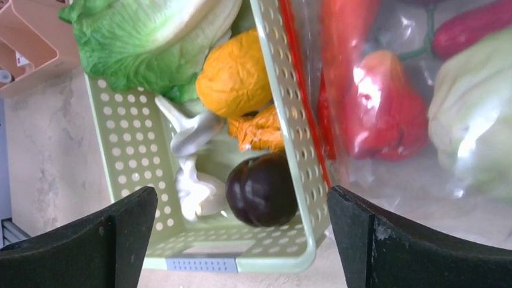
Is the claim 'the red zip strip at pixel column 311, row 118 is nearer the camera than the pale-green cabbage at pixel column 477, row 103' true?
no

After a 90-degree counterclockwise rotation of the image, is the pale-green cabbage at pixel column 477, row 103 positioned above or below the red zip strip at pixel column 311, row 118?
above

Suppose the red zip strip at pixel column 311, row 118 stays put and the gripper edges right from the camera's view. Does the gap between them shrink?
yes

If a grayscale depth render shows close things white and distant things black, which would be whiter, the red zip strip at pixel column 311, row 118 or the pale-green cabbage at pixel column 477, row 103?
the pale-green cabbage

